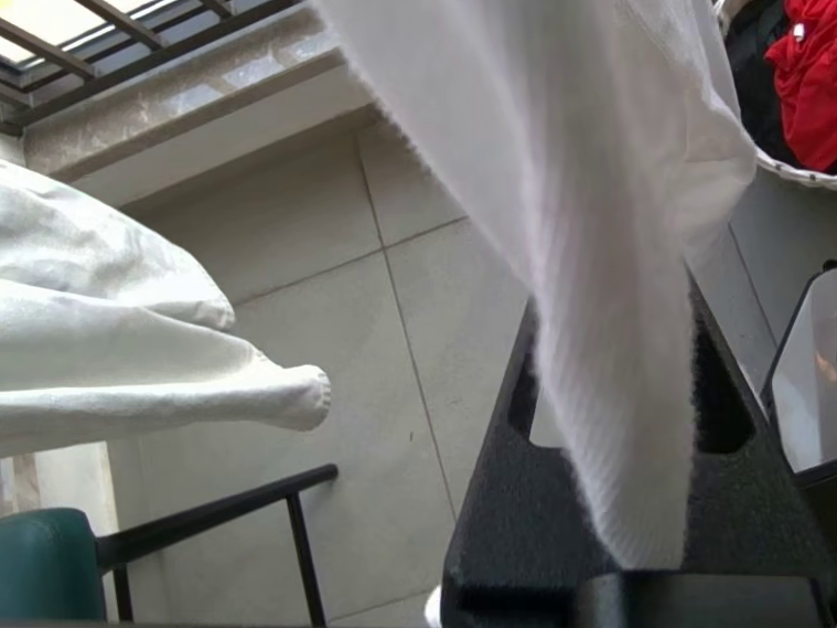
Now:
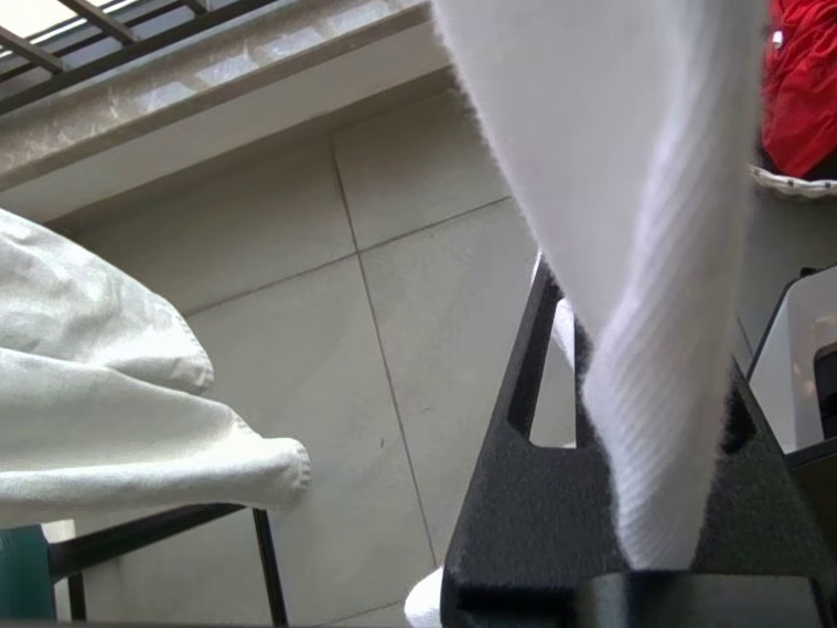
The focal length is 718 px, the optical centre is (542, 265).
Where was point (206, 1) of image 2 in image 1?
[231, 5]
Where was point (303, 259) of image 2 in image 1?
[330, 256]
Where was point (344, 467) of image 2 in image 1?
[375, 459]
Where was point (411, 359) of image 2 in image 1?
[438, 353]
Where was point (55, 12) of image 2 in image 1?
[85, 20]
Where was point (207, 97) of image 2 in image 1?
[234, 99]
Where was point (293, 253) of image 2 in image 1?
[321, 250]
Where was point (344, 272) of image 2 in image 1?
[371, 267]
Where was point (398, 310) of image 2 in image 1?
[424, 305]
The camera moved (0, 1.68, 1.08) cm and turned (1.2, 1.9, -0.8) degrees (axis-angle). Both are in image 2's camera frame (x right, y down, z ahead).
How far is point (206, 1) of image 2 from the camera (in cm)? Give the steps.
Same point in image 1: (231, 5)
Lens distortion: small
With the camera's turn undone = (231, 5) rotated by (-1.2, -1.9, 0.8) degrees = (208, 14)
Parallax in y = 14 - 1 = 13 px
Pixels from centre = 14 - 265 = -251 px
Depth = (focal length × move down - pixels from centre × move ahead) / parallax = (718 × 1.68 - (-251) × 1.08) / 13 = (1206.24 - (-271.08)) / 13 = 1477.32 / 13 = 113.6 cm
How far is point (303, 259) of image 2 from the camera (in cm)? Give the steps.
Same point in image 1: (330, 256)
Lens distortion: small
With the camera's turn undone = (330, 256) rotated by (-1.2, -1.9, 0.8) degrees = (304, 268)
Parallax in y = 268 - 259 = 9 px, too small to triangulate
Depth ≈ 139.1 cm
